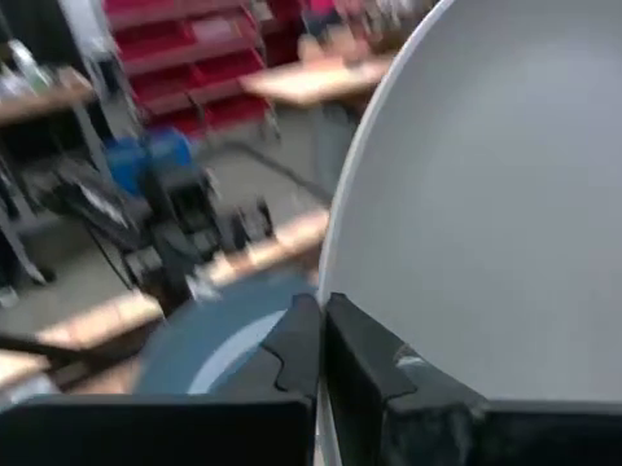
Say the depth of pixel x=614, y=25. It's 14.0 cm away.
What distance is there between the grey plate at pixel x=524, y=233 and pixel x=160, y=88? Somewhere around 346.9 cm.
Which of these two is further from the camera: the grey plate at pixel x=524, y=233, the blue plate at pixel x=207, y=356? The blue plate, it's more distant.
If you measured straight from the blue plate at pixel x=207, y=356 to pixel x=316, y=58 with a ruler, what would you get? 265.9 cm or so.
Work out how far pixel x=160, y=88 is from the camera's viewpoint. That's 317.9 cm.
Find the real distance, not the image one, between pixel x=614, y=25 and pixel x=451, y=211. approx 7.9 cm
How far is pixel x=451, y=211 from me, looking through this camera? It's roughly 13.5 cm from the lens.
